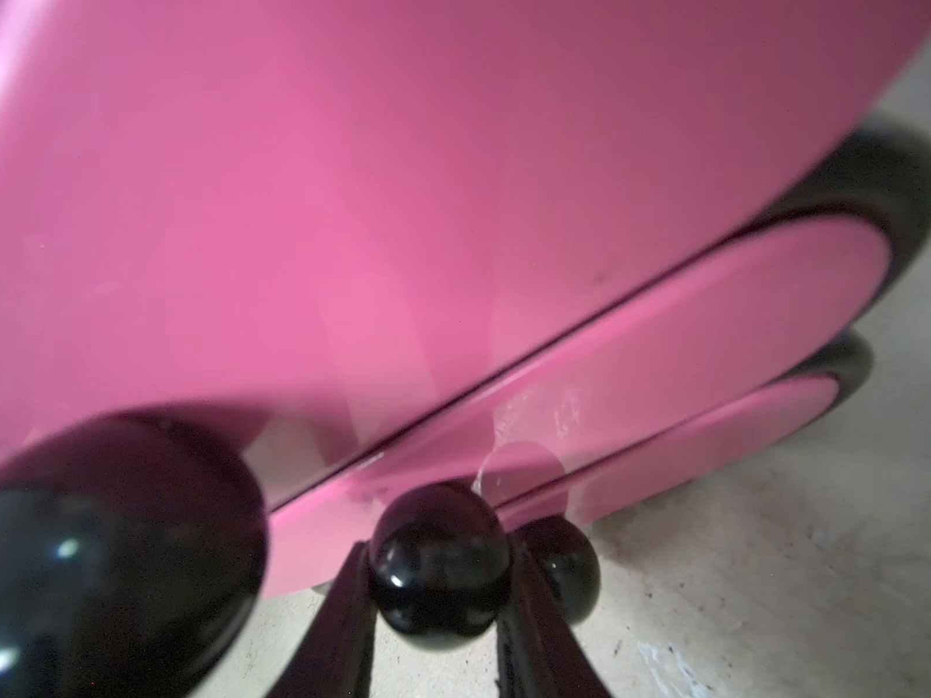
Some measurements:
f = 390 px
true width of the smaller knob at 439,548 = 2.7 cm
